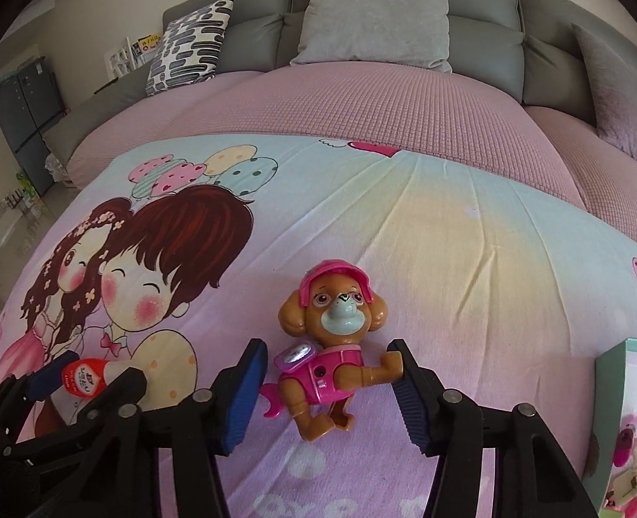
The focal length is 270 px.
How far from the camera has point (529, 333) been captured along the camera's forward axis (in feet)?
0.374

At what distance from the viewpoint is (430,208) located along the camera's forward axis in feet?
0.588

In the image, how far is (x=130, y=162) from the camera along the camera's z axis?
318 mm

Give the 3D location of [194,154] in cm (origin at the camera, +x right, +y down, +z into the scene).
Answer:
(-14.9, -12.7, 28.0)

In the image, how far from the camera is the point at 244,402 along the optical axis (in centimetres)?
7.8

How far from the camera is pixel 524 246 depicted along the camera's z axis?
0.149 meters

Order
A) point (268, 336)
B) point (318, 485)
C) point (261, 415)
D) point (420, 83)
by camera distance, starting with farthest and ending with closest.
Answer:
point (420, 83)
point (268, 336)
point (261, 415)
point (318, 485)

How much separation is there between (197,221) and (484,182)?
0.806 ft

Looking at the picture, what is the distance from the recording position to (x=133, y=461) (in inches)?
1.56

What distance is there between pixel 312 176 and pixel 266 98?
291mm

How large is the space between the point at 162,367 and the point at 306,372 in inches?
3.88

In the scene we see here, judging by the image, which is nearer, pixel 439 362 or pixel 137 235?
pixel 439 362

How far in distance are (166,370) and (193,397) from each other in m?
0.082

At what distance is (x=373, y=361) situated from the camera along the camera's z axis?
12.1cm

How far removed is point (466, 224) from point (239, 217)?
0.164 meters

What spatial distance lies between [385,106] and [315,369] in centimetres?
35.5

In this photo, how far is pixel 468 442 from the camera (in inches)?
1.91

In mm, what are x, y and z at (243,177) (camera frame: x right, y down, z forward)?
(-67, -73, 226)

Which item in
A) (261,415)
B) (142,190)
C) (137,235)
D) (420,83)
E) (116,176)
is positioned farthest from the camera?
(420,83)

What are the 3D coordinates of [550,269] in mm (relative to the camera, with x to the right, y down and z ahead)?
(162, 4, 135)

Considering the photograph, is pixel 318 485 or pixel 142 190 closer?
pixel 318 485

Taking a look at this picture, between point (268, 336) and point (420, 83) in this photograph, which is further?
point (420, 83)

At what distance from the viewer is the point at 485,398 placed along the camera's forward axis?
10.1 centimetres
